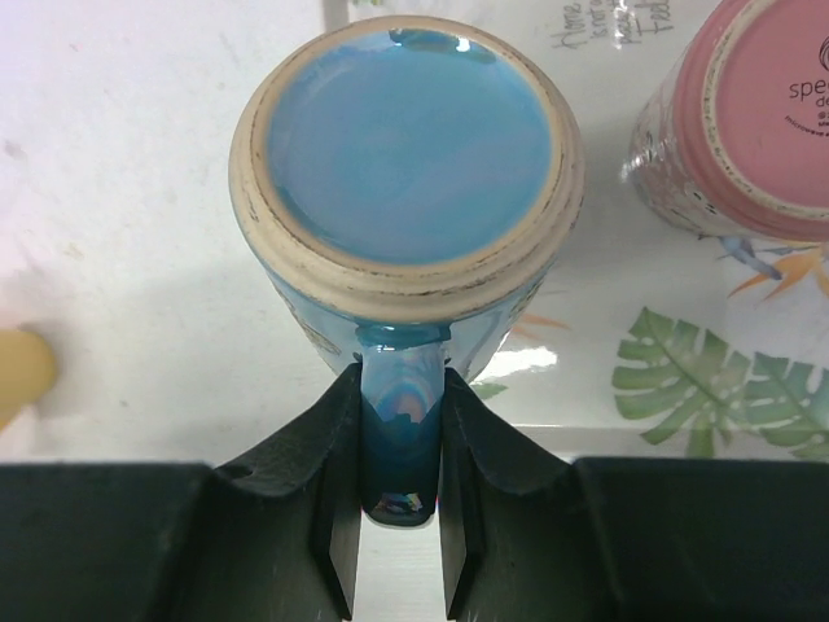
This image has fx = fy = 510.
The longest visible dimension of the handle is 4.6 centimeters.
Seen from the camera, the handle lies at a depth of 11.2 centimeters.
The estimated width of the handle is 1.7 centimeters.
Seen from the camera, of the patterned mug seen at (407, 156) and the leaf-print tray seen at (666, 342) the further one is the leaf-print tray.
